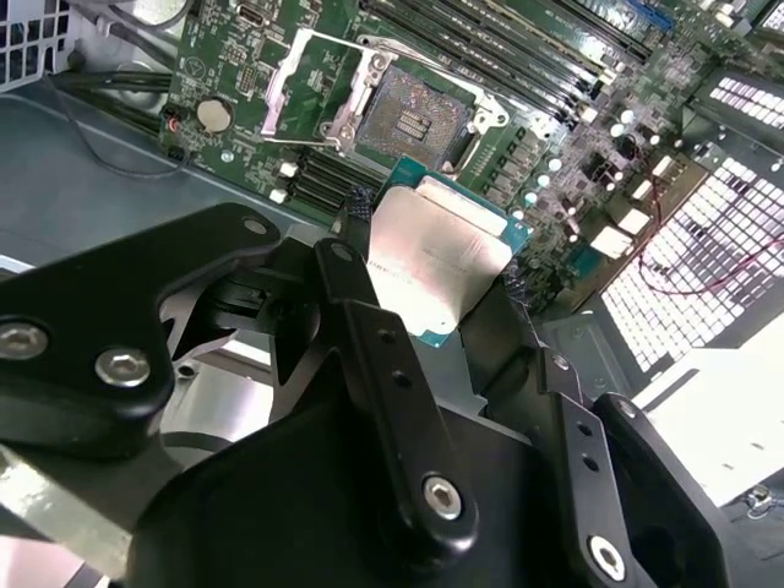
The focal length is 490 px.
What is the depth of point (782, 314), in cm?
21.1
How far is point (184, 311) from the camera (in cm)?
8.8
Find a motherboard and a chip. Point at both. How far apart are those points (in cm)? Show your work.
Motherboard: at (545, 104), depth ≈ 29.4 cm
Chip: at (414, 121), depth ≈ 30.2 cm
Gap in the image plane ≈ 8.0 cm
Depth gap = 30.2 − 29.4 = 0.8 cm
Distance = √(gap in the image plane² + depth gap²) = √(8.0² + 0.8²) = 8.0 cm
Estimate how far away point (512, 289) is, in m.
0.146
